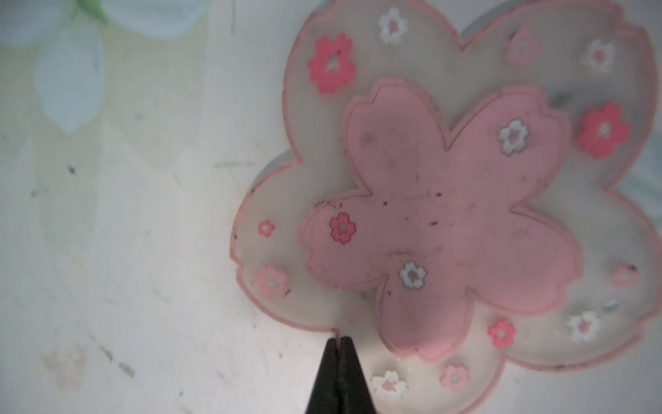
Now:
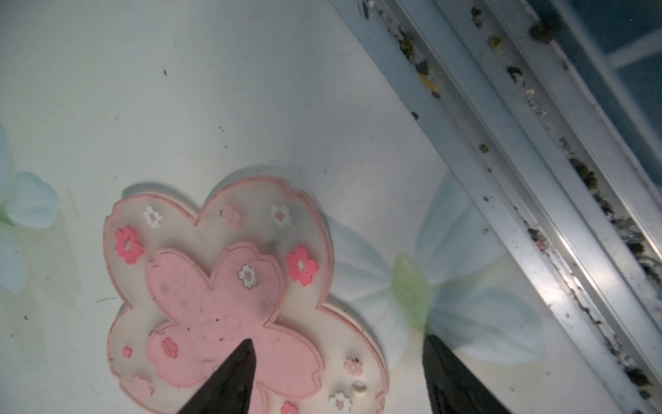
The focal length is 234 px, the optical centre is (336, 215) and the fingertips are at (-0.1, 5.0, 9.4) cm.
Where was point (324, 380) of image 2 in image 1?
[568, 293]
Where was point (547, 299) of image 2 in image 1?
out of view
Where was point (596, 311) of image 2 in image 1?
out of view
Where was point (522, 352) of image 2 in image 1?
out of view
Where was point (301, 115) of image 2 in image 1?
out of view
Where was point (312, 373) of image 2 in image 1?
[560, 281]
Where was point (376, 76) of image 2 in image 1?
out of view
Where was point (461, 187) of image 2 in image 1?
out of view
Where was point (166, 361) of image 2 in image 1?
[327, 248]
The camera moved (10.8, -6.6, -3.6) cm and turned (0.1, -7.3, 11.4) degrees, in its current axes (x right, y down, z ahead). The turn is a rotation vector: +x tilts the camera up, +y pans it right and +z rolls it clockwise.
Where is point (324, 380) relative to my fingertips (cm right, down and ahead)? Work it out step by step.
Match in image 1: (568, 293)
Lens distortion: small
Corrected for the turn = (568, 293) rotated by (-0.1, 7.3, -11.4) degrees = (650, 248)
Disparity in x = 650 − 324 = 326 px
Pixels from centre = 650 − 336 = 314 px
Depth = (focal length × move right − pixels from centre × move ahead) / disparity = (234 × 10.8 − 314 × (-3.6)) / 326 = (2527.2 − (-1130.4)) / 326 = 3657.6 / 326 = 11.2 cm
Right of the camera ≈ -0.6 cm
Down from the camera ≈ 7.4 cm
From the fingertips = (right, down, depth) − fingertips = (-0.6, 7.4, 11.2) − (-0.1, 5.0, 9.4) = (-0.5, 2.4, 1.8) cm
Is that point where the fingertips would close? no
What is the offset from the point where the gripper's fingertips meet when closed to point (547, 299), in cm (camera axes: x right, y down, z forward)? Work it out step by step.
Match in image 1: out of view, so can't triangulate
Estimated depth ≈ 8.5 cm
Right of the camera ≈ 7.7 cm
Down from the camera ≈ 2.9 cm
From the fingertips = (right, down, depth) − fingertips = (7.7, 2.9, 8.5) − (-0.1, 5.0, 9.4) = (7.8, -2.1, -0.9) cm
Is that point where the fingertips would close? no
